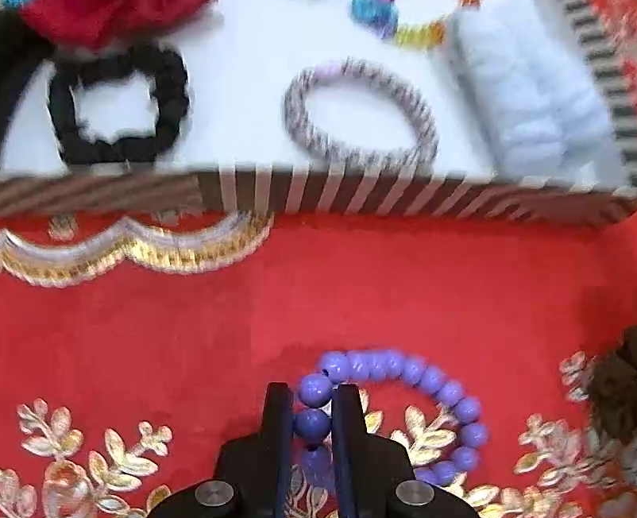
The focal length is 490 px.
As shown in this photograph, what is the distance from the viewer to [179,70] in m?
0.182

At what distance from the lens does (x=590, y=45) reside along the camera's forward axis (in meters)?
0.206

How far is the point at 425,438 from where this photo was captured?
16.0cm

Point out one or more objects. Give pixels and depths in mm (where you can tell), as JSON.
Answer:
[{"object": "purple bead bracelet", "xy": [429, 385]}, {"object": "black scrunchie", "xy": [116, 103], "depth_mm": 185}, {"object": "striped tray", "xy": [394, 198], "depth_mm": 166}]

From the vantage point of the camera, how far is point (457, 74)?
0.212 metres

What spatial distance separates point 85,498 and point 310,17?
0.732ft

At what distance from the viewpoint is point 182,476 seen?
0.479ft

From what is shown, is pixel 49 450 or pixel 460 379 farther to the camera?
pixel 460 379

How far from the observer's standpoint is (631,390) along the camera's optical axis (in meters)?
0.155

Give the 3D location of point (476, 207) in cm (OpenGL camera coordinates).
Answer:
(5.9, 1.9, -17.5)

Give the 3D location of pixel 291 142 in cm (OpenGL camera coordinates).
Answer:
(-1.0, 4.6, -18.8)

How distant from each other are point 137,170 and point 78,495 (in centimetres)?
11.0

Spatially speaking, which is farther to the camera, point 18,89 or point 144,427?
point 18,89

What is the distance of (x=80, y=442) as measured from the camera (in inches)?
5.68

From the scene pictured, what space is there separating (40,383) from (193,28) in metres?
0.164

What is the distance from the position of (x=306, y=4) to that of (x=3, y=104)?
0.483ft

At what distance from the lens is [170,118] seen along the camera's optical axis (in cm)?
17.6

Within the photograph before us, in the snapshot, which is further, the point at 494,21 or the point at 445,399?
the point at 494,21
